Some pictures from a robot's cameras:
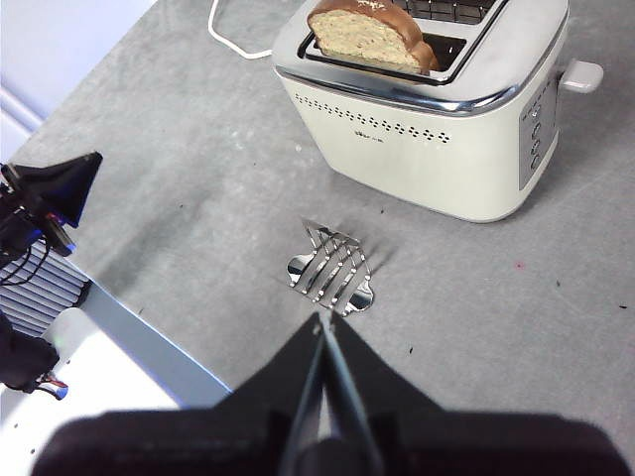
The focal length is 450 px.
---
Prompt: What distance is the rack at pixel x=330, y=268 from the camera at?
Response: 0.502m

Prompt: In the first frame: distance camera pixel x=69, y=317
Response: 0.647m

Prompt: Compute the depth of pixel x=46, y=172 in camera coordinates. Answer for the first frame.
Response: 0.488m

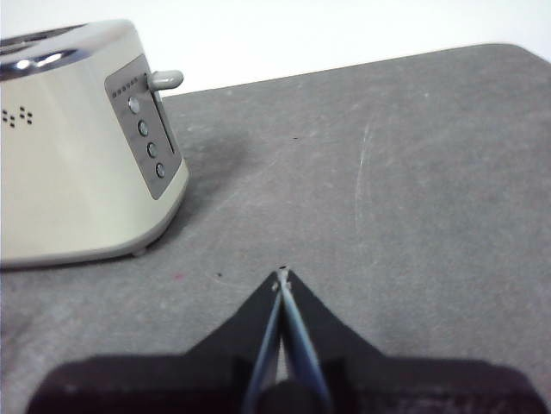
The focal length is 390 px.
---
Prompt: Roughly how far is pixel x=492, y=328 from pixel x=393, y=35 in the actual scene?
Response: 0.584m

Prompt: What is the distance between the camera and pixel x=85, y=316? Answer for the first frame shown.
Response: 0.635m

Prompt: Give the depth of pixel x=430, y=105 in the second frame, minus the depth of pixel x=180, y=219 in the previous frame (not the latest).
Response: -0.107m

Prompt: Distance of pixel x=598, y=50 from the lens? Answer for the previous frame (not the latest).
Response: 0.519m

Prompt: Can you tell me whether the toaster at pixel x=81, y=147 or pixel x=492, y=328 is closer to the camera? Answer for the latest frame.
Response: pixel x=492, y=328

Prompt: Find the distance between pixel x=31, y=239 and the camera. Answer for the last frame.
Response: 0.333m

